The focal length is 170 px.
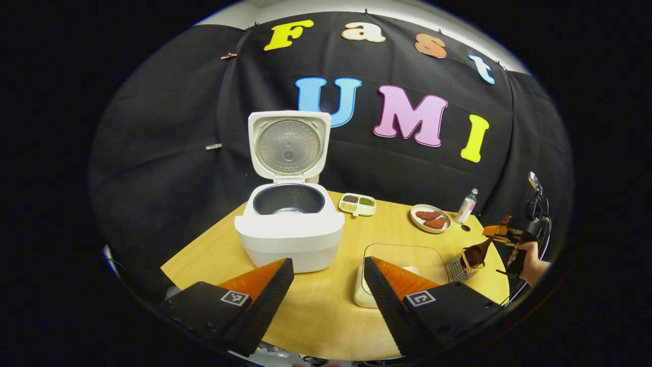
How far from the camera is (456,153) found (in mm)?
599

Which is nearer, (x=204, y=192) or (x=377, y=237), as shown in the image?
(x=377, y=237)

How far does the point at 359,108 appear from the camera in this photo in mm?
668

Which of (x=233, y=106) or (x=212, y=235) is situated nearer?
(x=212, y=235)

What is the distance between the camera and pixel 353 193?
852 millimetres

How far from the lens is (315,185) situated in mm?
516

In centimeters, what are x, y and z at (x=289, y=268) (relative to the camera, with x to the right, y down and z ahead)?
(-3.6, 8.8, 13.5)

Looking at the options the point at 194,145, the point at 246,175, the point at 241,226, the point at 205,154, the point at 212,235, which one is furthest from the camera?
the point at 246,175

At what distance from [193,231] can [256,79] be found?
1072 millimetres

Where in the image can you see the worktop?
(326, 315)

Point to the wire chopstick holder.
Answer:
(459, 269)

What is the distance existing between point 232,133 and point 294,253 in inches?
33.89

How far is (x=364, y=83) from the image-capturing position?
603mm

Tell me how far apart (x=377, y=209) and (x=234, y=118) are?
0.948 meters

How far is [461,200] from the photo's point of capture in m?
0.655

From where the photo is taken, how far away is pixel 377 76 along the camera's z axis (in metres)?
0.570

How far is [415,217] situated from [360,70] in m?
0.807

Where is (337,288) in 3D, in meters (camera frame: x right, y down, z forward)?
(0.026, 0.287, 0.333)

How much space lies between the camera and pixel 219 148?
2.651ft
